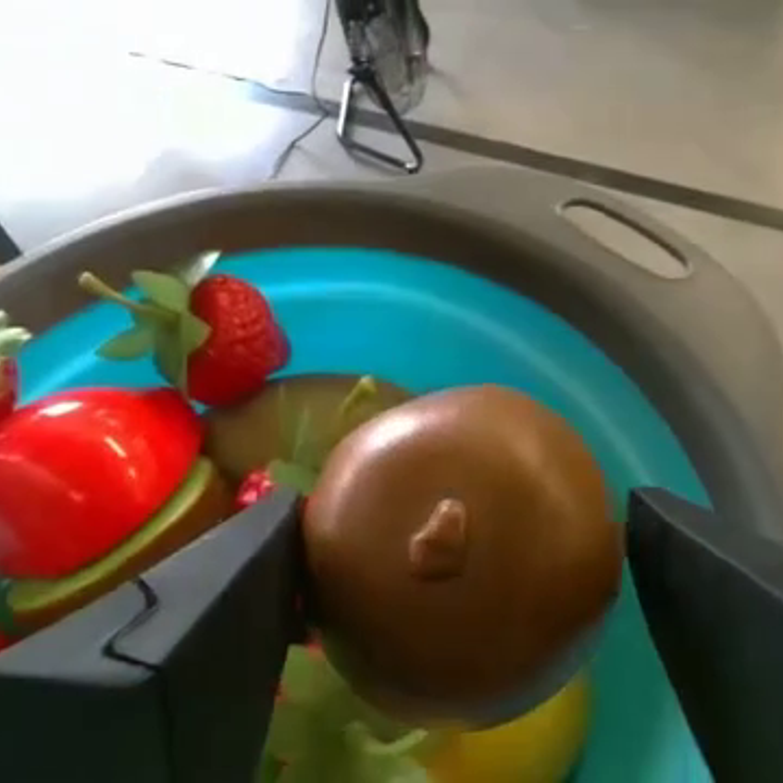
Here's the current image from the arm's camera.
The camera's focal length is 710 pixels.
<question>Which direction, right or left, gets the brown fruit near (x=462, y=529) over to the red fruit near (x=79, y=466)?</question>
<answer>Left</answer>
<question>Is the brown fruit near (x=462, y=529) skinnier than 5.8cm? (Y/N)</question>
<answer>Y</answer>
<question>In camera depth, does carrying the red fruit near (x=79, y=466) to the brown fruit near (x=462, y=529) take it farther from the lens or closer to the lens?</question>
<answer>Closer</answer>
